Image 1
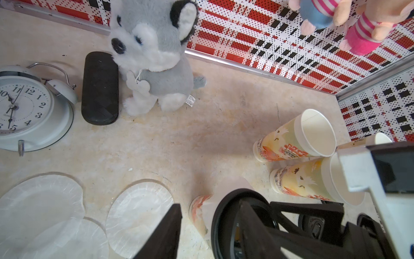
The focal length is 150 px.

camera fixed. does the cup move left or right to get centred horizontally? left
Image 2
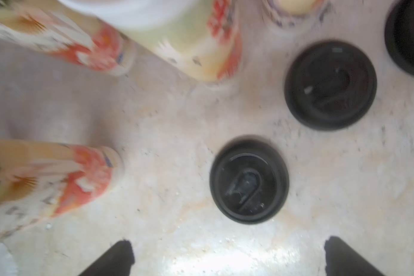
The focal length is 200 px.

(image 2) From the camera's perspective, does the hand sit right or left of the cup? right
